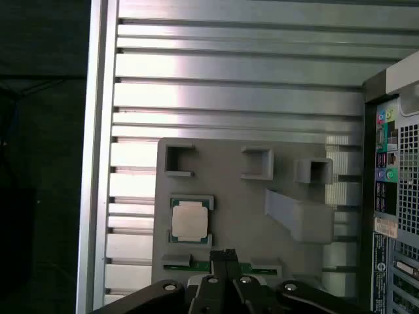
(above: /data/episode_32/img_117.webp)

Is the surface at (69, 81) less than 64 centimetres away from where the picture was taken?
No.

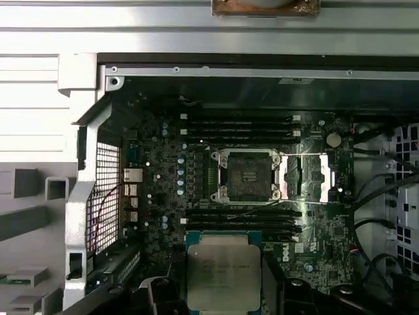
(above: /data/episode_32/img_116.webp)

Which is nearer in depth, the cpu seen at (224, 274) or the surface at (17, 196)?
The cpu seen at (224, 274).

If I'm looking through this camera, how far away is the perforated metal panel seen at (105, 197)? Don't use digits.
Twenty-six centimetres.

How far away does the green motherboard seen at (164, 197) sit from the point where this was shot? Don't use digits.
Thirty-five centimetres.

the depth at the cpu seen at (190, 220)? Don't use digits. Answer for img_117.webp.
Thirty-two centimetres.

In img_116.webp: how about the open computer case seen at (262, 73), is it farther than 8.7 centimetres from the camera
Yes.

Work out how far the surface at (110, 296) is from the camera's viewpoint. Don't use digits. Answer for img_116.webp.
Ten centimetres.

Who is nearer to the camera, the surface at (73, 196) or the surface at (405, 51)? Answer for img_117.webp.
The surface at (405, 51).

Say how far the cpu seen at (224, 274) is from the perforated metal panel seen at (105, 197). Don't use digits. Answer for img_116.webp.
Sixteen centimetres.

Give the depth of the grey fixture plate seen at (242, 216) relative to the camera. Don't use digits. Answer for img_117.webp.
Thirty-three centimetres.

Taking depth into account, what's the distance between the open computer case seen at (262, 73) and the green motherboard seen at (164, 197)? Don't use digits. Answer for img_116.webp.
Twenty-one centimetres.

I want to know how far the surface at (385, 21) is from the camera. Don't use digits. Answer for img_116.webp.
Thirty-eight centimetres.

